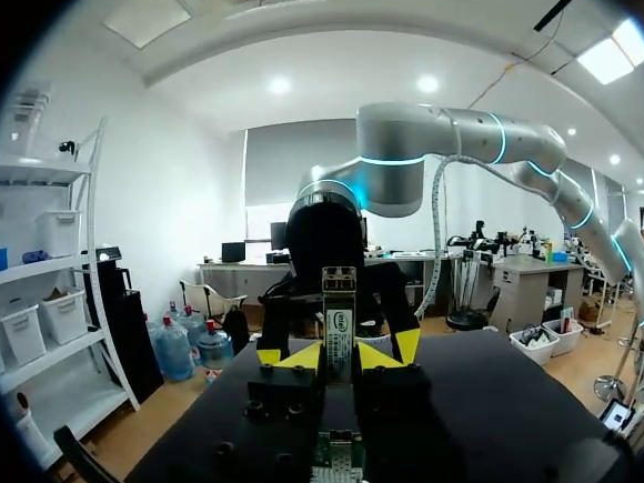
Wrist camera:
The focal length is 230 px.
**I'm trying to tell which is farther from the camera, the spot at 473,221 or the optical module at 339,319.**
the spot at 473,221

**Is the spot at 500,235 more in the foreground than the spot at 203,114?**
yes

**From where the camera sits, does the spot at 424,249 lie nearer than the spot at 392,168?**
no

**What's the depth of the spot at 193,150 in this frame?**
approx. 2.37 m

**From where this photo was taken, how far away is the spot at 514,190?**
approx. 2.38 m

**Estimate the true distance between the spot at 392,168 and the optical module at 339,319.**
approx. 0.25 m

